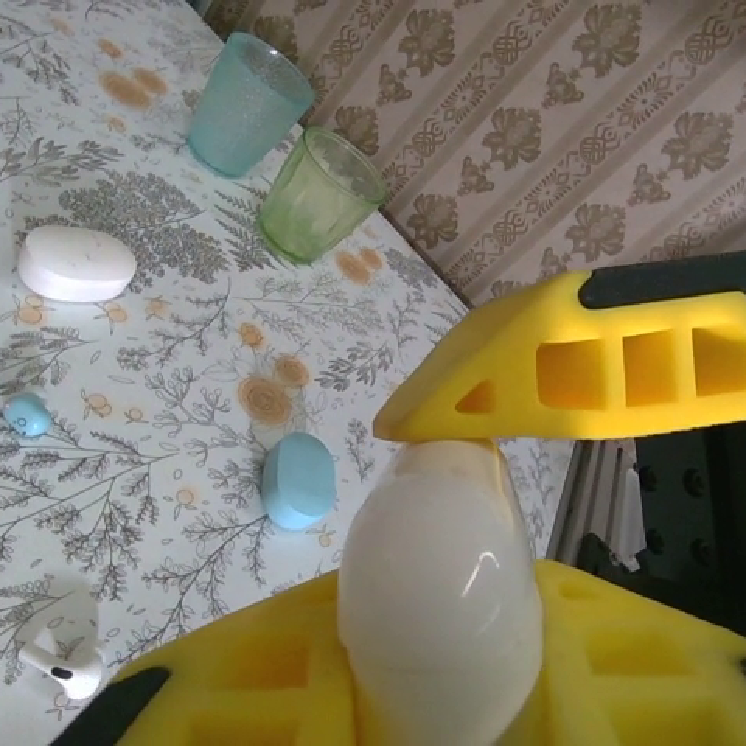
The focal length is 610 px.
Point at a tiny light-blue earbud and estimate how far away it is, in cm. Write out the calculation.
Position in the image: (27, 414)
Endpoints: (15, 395), (39, 435)
Size in pixels = sqrt((39 - 15)^2 + (435 - 395)^2) = 47 px
Real size ≈ 2.2 cm
Distance from the camera = focal length * real size / size in pixels = 610 * 2.2 / 47 = 28.6 cm
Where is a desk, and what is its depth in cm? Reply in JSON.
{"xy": [174, 333], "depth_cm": 38.9}
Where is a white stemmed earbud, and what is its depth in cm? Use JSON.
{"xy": [66, 667], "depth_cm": 23.5}
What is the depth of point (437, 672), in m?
0.055
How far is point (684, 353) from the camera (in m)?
0.089
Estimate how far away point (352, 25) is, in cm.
68.2
